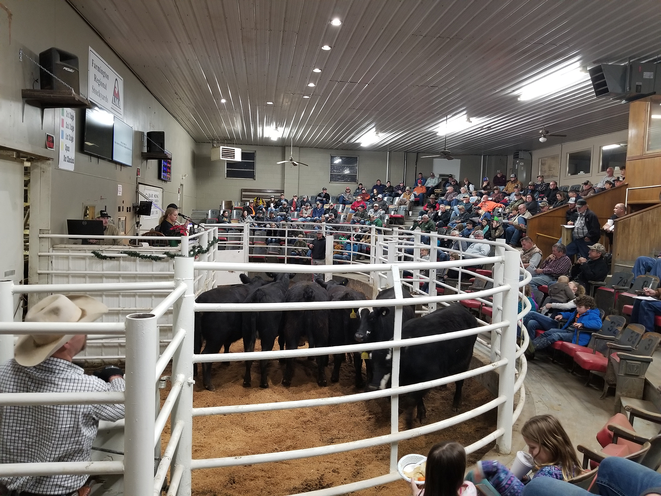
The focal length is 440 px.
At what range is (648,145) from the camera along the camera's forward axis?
33.9 ft

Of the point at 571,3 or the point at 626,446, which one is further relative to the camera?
the point at 571,3

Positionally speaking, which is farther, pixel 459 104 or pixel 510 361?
pixel 459 104

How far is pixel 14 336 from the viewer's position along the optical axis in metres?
2.16

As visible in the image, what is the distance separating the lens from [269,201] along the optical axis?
2186 centimetres

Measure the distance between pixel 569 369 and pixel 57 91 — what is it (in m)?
7.33

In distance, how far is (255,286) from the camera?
5.94 metres

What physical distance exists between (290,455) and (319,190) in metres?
22.0

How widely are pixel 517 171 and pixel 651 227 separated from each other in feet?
49.8

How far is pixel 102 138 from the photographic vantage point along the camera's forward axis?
27.4 feet

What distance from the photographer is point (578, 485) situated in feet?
6.13

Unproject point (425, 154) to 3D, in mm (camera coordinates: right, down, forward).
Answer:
(5129, -5048, 23797)

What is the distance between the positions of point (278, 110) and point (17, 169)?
975 centimetres

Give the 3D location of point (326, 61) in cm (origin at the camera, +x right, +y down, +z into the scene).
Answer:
(-8, -406, 963)

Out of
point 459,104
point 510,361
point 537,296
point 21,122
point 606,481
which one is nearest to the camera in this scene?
point 606,481

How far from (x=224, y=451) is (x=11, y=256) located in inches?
166

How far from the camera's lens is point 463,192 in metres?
17.9

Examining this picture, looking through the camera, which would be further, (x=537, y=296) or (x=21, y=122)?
(x=537, y=296)

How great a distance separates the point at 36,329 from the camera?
1.27m

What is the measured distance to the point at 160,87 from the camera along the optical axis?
11945mm

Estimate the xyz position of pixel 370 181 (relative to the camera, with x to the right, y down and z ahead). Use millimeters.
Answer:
(2190, -3590, 23984)

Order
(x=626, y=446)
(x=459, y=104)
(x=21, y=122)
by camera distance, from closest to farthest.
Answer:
(x=626, y=446), (x=21, y=122), (x=459, y=104)

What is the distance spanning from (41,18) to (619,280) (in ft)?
30.9
